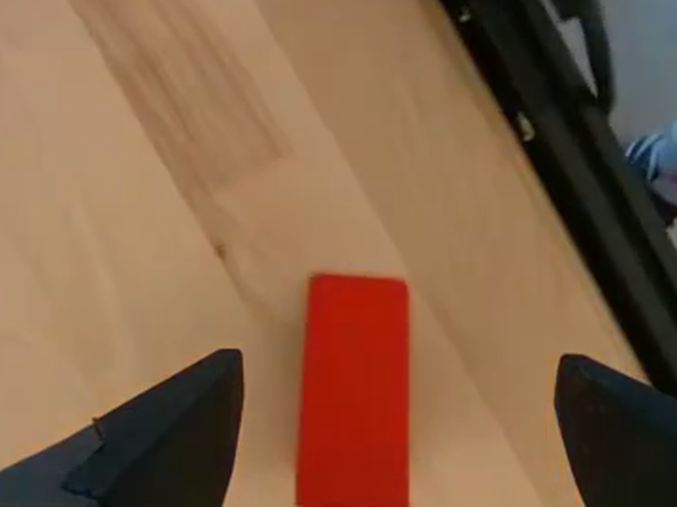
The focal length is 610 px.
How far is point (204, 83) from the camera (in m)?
0.184
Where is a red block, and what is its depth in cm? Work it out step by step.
Pixel: (357, 392)
Edge pixels: (302, 392), (408, 392)
Apparent span = 408 - 302 = 106 px
Real span ~ 3.1 cm
Distance = focal length * real span / apparent span = 610 * 3.1 / 106 = 17.8 cm
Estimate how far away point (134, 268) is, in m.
0.181
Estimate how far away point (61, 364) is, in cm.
17.9
